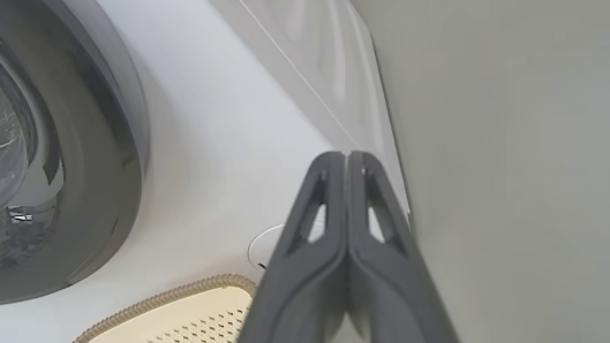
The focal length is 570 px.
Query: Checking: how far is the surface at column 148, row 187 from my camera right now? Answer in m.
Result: Approximately 0.519 m.
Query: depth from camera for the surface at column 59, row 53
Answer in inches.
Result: About 14.3 in.
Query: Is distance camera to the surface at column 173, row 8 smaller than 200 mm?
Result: No.
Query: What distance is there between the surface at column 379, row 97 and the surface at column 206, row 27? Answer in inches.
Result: Somewhere around 13.8 in.
